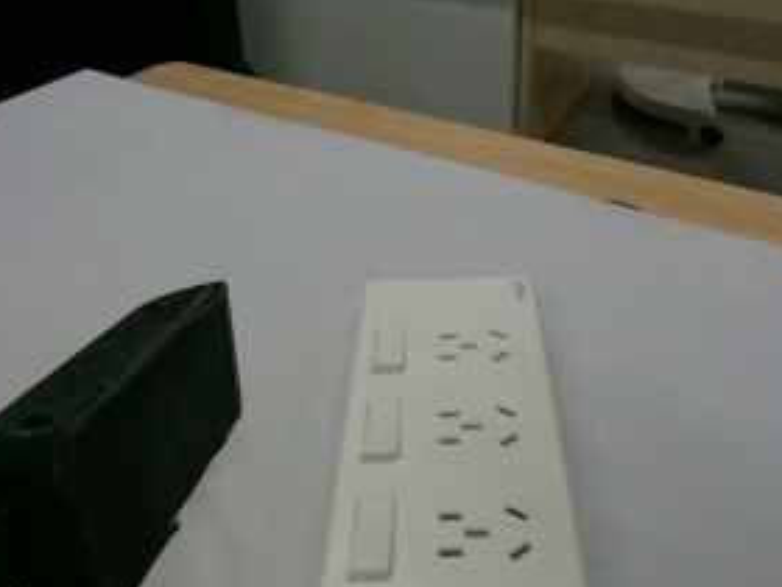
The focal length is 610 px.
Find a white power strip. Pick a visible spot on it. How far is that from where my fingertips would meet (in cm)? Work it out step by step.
Where the fingertips would meet: at (513, 309), depth ≈ 11.2 cm
White power strip: at (451, 521), depth ≈ 20.9 cm
Ahead = object depth - fingertip depth = 20.9 - 11.2 = 9.7 cm
Right of the fingertips ≈ -1.3 cm
Down from the fingertips ≈ 8.1 cm
Straight-line distance = √(ahead² + right² + down²) = √(9.7² + (-1.3)² + 8.1²) = 12.7 cm
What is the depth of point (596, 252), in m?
0.365
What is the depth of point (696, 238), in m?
0.373
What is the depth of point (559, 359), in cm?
29.9
